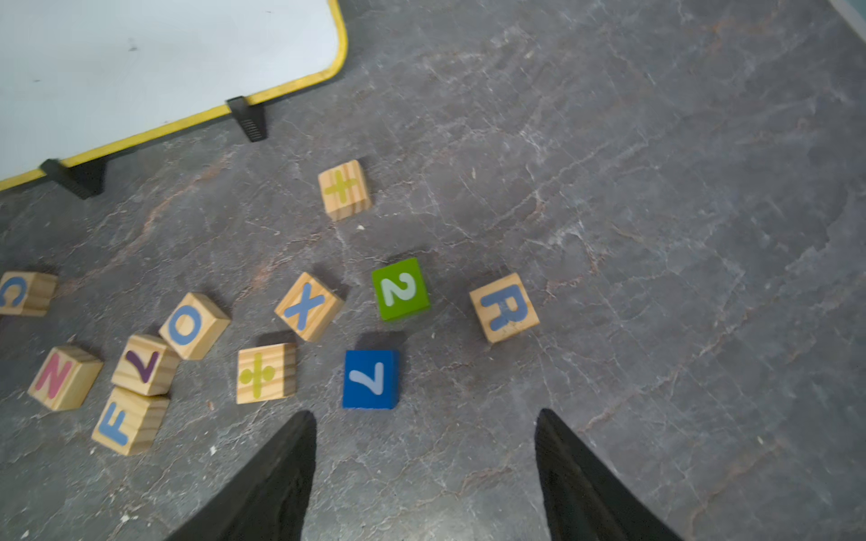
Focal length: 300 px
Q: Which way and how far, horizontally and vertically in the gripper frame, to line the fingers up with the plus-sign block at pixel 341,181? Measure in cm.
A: 6.0cm left and 4.1cm up.
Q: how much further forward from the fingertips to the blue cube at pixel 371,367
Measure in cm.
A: 6.7cm.
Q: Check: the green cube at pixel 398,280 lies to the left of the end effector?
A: Yes.
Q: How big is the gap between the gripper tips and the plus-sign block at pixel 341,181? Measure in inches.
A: 6.4in.
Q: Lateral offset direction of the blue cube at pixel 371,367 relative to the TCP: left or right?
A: Left.
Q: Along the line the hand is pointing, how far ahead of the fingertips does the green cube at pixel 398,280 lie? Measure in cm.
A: 9.6cm.
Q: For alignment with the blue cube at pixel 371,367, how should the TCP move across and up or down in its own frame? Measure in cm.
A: 3.2cm left and 3.9cm down.
